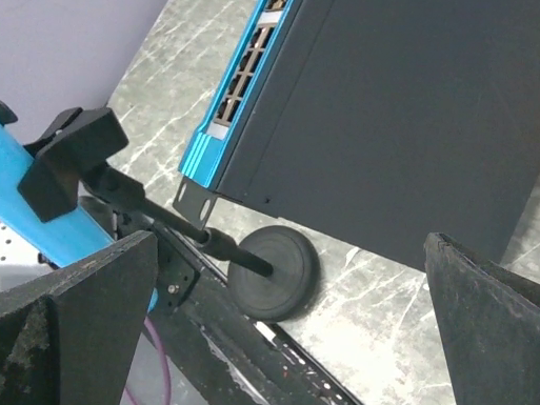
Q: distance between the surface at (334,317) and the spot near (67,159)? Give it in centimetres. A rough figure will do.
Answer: 33
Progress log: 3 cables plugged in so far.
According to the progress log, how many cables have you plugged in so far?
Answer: 3 cables
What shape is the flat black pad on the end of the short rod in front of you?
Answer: round, like a disc
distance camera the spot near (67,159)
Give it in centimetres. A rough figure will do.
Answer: 26
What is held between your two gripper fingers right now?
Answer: nothing
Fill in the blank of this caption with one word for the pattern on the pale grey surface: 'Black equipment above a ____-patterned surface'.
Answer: marble
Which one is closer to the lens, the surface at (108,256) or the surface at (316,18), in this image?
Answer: surface at (108,256)
